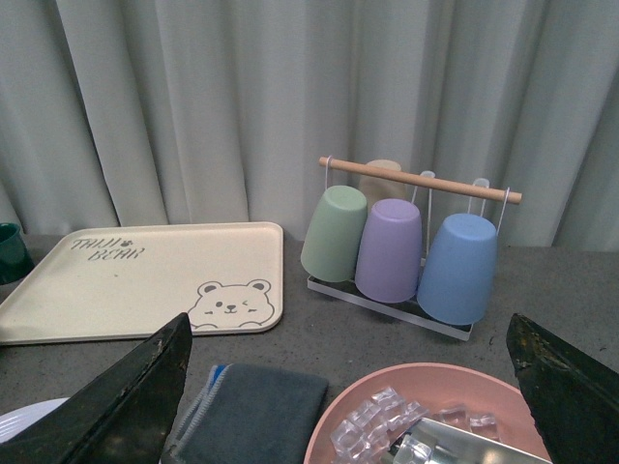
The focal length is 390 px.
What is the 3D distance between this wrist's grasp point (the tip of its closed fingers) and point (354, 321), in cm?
41.4

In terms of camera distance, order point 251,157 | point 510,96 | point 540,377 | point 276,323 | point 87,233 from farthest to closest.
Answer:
point 87,233
point 251,157
point 510,96
point 276,323
point 540,377

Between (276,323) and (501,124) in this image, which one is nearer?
(276,323)

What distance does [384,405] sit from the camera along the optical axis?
30.5 cm

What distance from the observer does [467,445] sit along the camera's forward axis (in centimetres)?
27.6

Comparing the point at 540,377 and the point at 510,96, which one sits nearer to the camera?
the point at 540,377

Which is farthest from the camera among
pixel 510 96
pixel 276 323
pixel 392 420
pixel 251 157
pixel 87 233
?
pixel 87 233

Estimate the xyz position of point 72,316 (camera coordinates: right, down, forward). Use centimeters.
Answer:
(-31.6, 10.6, 50.6)

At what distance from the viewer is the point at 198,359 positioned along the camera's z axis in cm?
44.5

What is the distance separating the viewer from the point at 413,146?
58.0 cm

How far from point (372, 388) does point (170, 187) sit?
499 millimetres

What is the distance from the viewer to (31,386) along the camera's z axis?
41.6 centimetres

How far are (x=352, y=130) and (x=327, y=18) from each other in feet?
0.545

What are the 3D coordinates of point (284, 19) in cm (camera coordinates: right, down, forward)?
(-3.3, -28.5, 50.2)

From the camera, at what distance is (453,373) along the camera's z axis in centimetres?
31.3

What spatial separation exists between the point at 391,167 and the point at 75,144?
483mm

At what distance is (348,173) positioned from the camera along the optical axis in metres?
0.550

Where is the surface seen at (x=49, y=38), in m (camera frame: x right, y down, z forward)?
(-0.355, -0.271, 0.520)

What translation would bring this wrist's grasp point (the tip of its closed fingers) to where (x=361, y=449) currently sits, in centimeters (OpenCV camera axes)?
(3.1, 13.8, 18.9)

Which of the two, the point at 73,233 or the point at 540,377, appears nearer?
the point at 540,377

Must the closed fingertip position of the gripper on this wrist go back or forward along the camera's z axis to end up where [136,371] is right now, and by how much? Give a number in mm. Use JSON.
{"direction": "back", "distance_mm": 24}

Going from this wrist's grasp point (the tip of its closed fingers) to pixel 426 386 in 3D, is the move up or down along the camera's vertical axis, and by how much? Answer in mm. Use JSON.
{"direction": "down", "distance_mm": 103}

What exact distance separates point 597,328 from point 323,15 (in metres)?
0.538

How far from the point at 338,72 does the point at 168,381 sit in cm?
53.5

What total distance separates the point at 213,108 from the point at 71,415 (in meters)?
0.557

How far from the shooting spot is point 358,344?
466 mm

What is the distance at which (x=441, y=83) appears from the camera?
0.577 m
